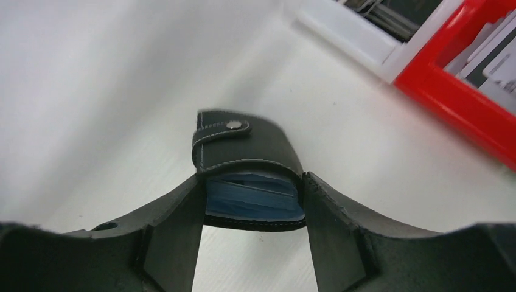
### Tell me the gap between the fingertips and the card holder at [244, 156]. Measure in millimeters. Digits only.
17

